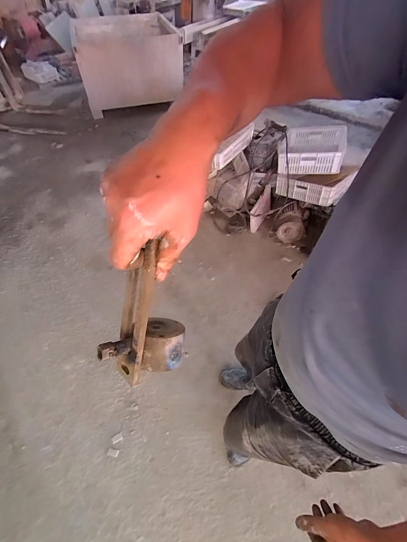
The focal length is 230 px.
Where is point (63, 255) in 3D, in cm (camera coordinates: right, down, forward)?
(-98.2, -10.8, 154.1)

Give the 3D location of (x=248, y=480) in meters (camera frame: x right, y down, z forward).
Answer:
(0.151, 0.723, 0.776)

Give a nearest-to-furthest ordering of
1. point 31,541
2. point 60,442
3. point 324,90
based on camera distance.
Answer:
point 324,90
point 31,541
point 60,442

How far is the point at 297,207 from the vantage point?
146.6 cm

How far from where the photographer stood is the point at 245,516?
70.3 cm

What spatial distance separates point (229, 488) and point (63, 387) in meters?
0.81

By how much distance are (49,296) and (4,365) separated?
0.42m

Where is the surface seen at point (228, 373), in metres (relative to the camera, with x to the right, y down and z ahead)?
(0.109, 0.462, 1.022)

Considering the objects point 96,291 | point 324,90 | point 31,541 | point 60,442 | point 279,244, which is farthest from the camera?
point 279,244

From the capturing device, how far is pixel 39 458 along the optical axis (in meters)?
0.80

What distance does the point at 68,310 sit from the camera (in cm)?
126.2

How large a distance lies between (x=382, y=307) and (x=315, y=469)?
13.83 inches

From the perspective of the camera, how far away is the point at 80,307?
4.191 feet

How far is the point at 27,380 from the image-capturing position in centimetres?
101.3

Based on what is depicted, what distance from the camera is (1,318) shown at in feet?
3.99

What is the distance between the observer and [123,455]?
82.3cm

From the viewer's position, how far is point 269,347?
1.636 ft

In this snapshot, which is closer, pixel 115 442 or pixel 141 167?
pixel 141 167

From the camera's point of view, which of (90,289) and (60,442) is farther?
(90,289)

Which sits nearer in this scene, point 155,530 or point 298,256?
point 155,530

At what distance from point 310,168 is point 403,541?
1.49 metres

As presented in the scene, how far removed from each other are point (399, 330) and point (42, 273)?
173.2 centimetres

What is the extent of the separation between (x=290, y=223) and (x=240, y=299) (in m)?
0.58
